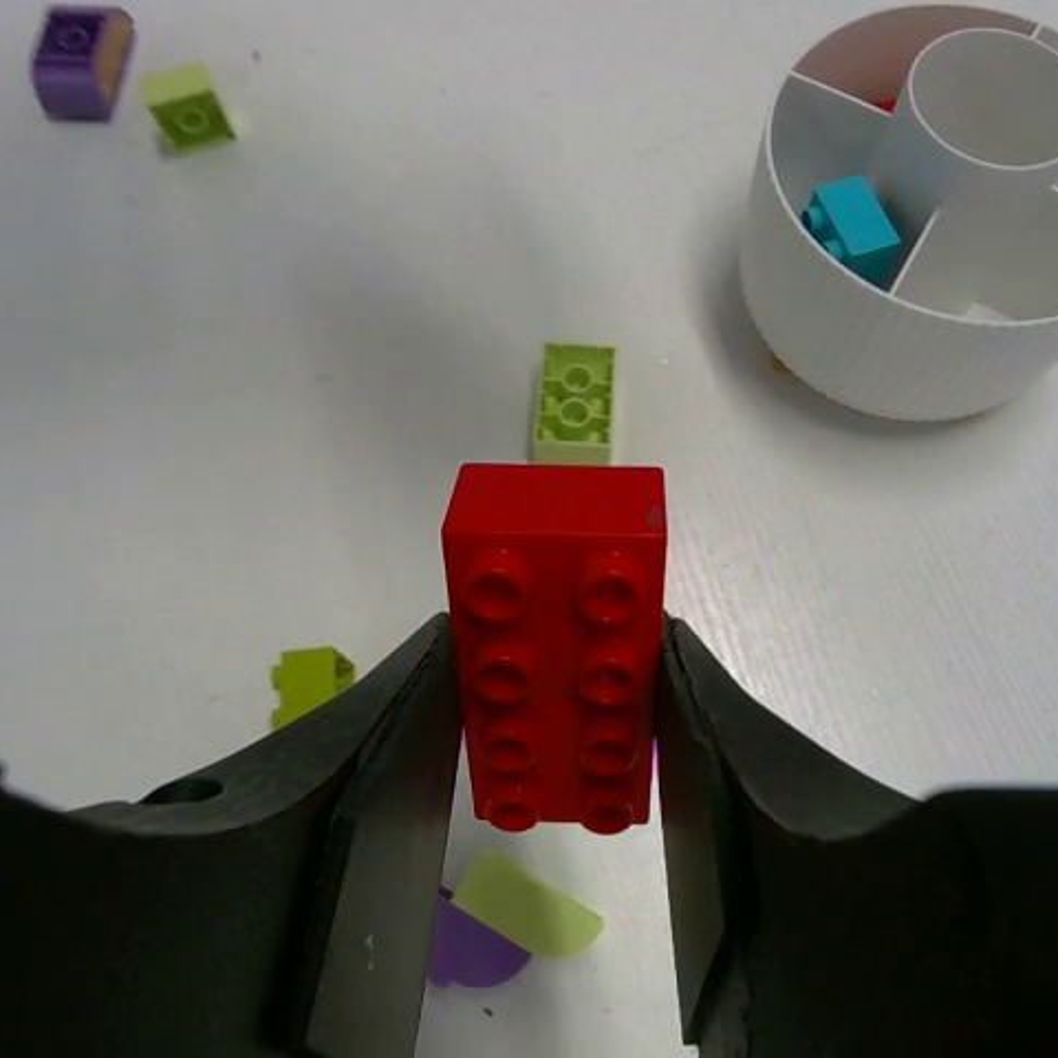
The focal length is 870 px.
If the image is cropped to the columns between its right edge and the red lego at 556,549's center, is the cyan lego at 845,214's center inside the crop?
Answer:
yes
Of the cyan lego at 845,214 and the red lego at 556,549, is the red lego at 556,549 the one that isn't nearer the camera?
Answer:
no
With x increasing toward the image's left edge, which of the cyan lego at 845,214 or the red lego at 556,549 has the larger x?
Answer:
the red lego
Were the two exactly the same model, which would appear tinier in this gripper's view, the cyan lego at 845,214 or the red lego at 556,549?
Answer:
the cyan lego
